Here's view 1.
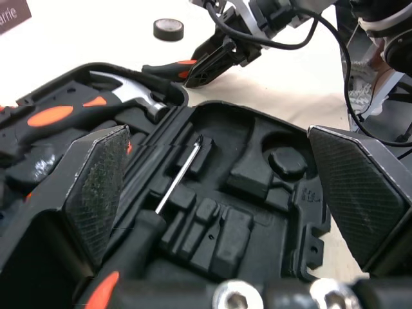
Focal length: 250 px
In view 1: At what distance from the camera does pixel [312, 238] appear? About 183 mm
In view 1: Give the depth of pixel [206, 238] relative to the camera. About 189 mm
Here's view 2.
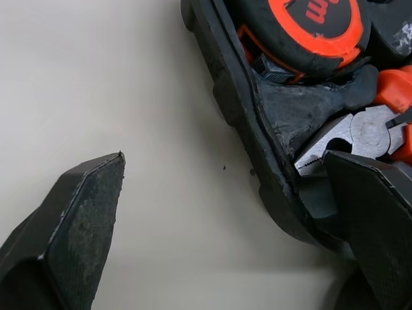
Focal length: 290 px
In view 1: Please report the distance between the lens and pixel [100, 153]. About 71 mm
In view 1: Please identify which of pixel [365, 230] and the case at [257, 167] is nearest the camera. Pixel [365, 230]
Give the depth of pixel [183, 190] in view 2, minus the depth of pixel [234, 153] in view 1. -145 mm
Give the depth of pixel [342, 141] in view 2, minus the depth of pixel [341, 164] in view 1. 30 mm
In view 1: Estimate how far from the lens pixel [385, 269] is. About 63 mm
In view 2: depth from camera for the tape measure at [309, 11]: About 106 mm
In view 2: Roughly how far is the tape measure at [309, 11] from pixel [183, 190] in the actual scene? About 84 mm
